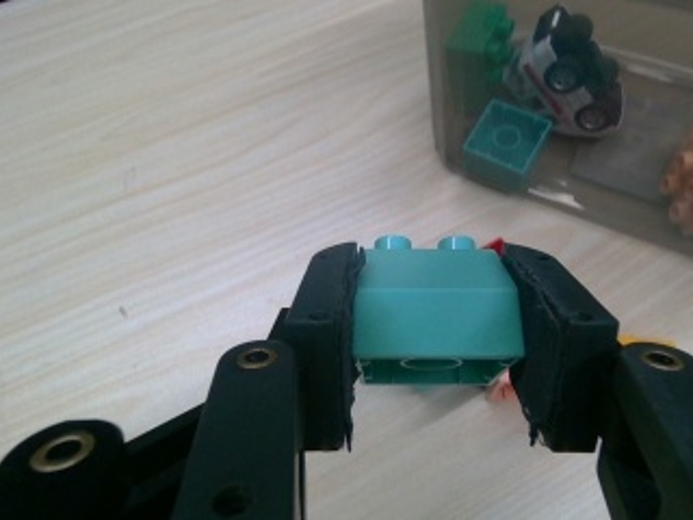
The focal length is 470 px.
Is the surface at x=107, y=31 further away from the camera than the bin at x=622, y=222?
yes

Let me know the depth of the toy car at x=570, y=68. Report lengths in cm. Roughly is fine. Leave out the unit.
21

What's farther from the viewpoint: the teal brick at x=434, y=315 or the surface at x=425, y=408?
surface at x=425, y=408

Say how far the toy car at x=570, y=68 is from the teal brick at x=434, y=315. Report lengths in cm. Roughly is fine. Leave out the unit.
18

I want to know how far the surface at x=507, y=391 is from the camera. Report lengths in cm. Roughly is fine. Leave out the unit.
19

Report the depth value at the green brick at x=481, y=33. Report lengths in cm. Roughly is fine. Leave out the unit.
22

